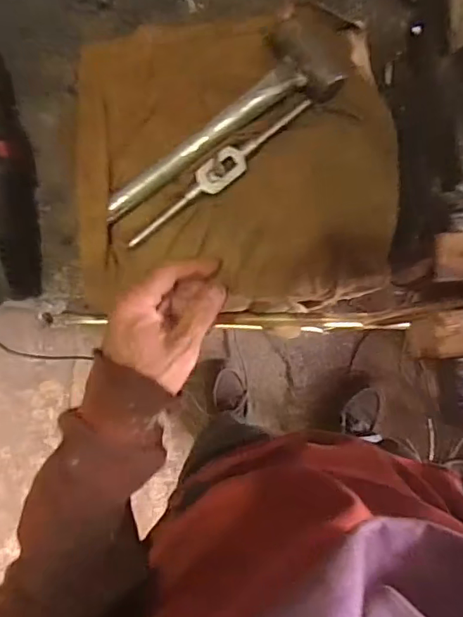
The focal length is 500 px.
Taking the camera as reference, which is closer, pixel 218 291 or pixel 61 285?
pixel 218 291

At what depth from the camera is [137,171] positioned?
18.36 inches

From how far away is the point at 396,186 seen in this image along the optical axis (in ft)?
1.317

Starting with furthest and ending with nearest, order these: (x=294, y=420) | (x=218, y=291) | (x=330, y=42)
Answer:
(x=294, y=420) > (x=330, y=42) > (x=218, y=291)

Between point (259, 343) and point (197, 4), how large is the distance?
92.0 centimetres

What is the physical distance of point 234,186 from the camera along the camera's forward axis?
1.497 feet

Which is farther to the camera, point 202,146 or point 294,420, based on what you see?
point 294,420

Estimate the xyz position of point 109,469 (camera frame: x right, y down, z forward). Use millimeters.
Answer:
(-87, 114, 341)

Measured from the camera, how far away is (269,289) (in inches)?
17.24

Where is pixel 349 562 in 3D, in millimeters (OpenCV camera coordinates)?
(54, 117, 224)

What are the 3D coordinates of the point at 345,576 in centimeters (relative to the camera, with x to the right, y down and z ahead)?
(5.0, 11.8, 21.4)

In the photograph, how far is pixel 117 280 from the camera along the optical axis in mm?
451

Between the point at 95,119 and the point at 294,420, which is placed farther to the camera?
the point at 294,420

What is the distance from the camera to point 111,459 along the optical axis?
0.339 metres

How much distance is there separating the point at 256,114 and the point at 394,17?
15.4 centimetres

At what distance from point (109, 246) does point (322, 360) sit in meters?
0.932

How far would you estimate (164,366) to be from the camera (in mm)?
353

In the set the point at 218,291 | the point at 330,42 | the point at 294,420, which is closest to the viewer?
the point at 218,291

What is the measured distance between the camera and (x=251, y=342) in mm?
1313

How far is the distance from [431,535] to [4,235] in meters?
0.392

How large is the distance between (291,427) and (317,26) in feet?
3.362

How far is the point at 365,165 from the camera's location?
1.296 ft

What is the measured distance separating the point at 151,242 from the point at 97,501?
0.232 meters
